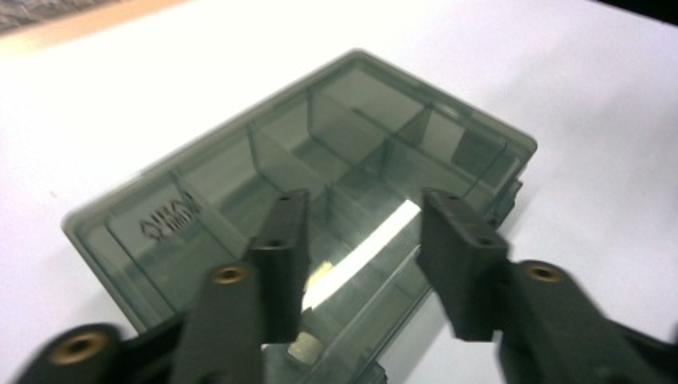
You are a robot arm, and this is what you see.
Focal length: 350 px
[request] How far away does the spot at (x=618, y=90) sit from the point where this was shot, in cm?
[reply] 31.0 centimetres
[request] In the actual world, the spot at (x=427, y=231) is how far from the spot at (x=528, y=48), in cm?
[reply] 33.8 centimetres
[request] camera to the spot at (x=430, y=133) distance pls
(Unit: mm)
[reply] 235 millimetres
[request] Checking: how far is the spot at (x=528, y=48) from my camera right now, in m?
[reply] 0.347 metres
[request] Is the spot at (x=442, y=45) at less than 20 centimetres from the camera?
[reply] Nope
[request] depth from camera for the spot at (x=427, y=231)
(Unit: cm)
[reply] 9.8 centimetres
